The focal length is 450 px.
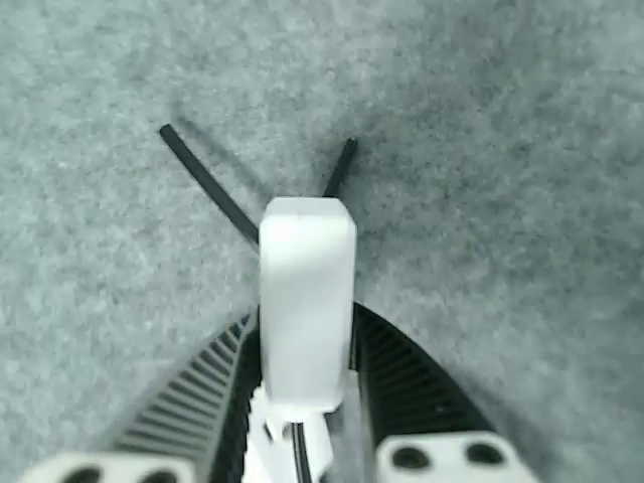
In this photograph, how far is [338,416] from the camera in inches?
6.36

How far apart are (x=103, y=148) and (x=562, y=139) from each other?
155 mm

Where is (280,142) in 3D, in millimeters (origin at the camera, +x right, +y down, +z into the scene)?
(-14, -34, 154)

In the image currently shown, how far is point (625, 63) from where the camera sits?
0.444 feet

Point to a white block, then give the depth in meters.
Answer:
[307, 253], 0.104 meters

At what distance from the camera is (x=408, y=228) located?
15.0 cm

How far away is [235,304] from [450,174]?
0.284 ft

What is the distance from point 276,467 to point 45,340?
102 mm

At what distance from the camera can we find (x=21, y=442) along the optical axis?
185mm

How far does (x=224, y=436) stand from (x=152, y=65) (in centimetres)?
12.9

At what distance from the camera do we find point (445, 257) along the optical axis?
5.90 inches

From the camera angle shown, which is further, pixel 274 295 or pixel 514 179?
pixel 514 179

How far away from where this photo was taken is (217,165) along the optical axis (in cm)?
15.9

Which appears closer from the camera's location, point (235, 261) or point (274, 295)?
point (274, 295)

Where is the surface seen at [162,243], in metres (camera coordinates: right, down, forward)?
(-0.057, 0.000, 0.165)

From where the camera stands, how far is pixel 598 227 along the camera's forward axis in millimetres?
142

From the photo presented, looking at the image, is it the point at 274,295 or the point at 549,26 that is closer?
the point at 274,295

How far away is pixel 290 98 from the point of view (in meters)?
0.151
